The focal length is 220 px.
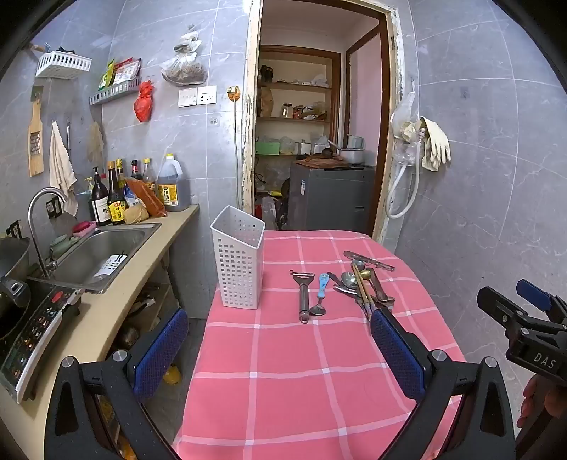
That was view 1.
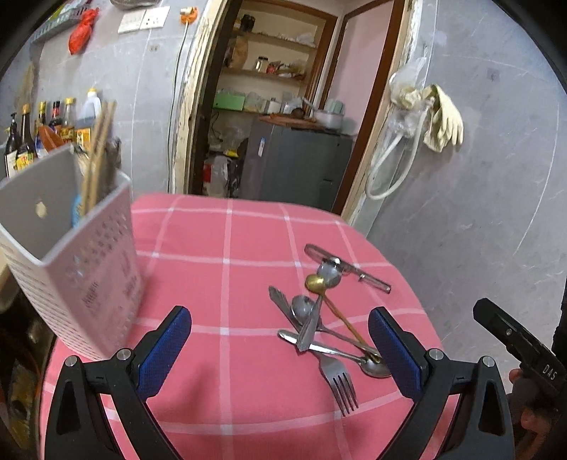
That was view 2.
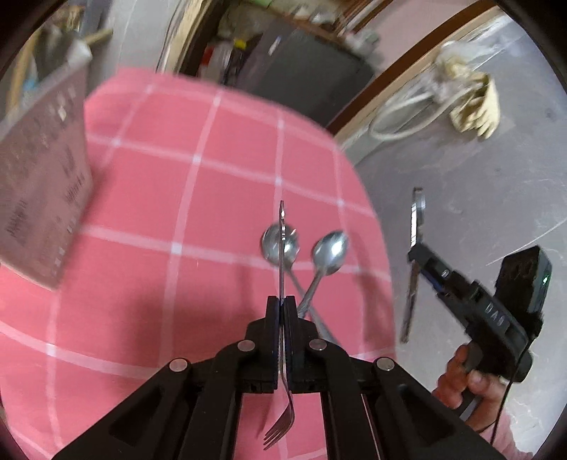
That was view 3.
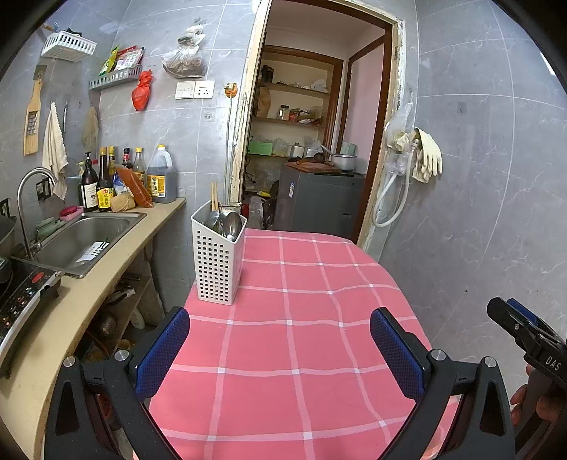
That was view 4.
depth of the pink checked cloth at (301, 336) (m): 0.337
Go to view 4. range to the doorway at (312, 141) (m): 1.994
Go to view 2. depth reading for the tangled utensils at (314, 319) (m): 0.233
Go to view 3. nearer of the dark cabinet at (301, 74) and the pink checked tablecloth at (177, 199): pink checked tablecloth
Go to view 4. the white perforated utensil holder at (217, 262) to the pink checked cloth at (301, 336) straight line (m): 0.185
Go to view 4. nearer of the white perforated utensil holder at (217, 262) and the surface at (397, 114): white perforated utensil holder at (217, 262)
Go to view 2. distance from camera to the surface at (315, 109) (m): 1.104
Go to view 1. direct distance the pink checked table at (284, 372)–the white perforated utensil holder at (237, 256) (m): 0.193
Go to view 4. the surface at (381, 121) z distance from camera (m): 0.908
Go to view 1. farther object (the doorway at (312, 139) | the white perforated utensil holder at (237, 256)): doorway
